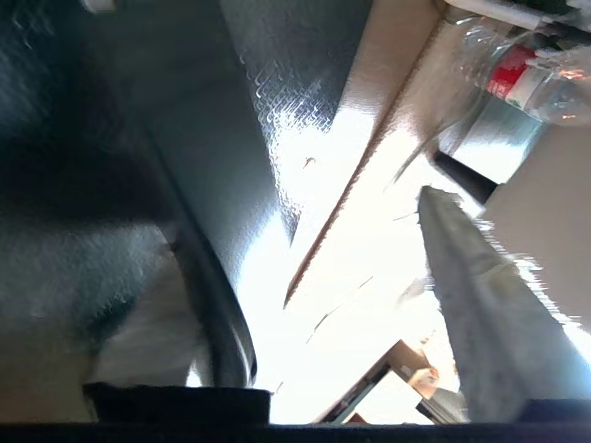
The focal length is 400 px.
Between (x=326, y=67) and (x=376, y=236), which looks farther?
(x=376, y=236)

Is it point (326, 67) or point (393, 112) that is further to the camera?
point (393, 112)

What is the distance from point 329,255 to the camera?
60.8cm

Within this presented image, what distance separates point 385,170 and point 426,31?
19.5cm

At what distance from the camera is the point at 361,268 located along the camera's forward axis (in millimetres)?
751

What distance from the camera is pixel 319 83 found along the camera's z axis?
1.088ft

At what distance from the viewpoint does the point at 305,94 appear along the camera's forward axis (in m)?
0.328

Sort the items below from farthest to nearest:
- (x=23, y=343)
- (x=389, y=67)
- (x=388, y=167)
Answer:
(x=388, y=167), (x=389, y=67), (x=23, y=343)

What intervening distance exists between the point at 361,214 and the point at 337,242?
5.6 cm

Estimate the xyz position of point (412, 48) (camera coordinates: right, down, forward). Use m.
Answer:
(0.117, -0.173, 0.394)

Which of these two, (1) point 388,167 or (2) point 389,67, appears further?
(1) point 388,167

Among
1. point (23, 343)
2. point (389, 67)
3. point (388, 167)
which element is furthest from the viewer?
point (388, 167)

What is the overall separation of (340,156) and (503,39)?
283 mm

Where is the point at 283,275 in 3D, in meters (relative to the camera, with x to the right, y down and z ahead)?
(-0.017, 0.075, 0.539)

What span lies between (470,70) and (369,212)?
0.237 meters

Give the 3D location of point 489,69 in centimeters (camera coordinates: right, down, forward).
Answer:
(26.5, -20.8, 53.7)

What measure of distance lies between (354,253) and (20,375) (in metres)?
0.507

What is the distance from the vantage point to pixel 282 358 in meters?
0.794

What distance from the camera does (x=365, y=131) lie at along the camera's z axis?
444mm

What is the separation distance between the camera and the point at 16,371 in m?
0.262

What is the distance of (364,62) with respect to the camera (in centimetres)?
35.6

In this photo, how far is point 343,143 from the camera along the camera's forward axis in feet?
1.392

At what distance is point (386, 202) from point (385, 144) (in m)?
0.148
